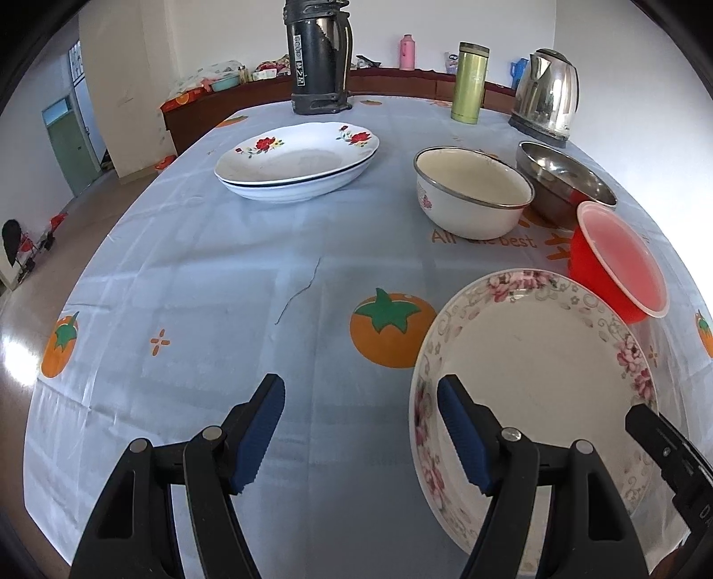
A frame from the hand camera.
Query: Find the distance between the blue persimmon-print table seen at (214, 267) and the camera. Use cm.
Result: 19.8 centimetres
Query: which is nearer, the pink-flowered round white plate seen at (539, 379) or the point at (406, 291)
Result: The pink-flowered round white plate seen at (539, 379)
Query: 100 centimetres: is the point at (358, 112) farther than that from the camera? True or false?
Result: False
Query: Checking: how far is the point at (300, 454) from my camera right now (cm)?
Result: 12.2 centimetres
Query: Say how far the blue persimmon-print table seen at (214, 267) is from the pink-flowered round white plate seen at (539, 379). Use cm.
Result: 24.5 centimetres
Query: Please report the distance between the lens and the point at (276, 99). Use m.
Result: 1.677 metres
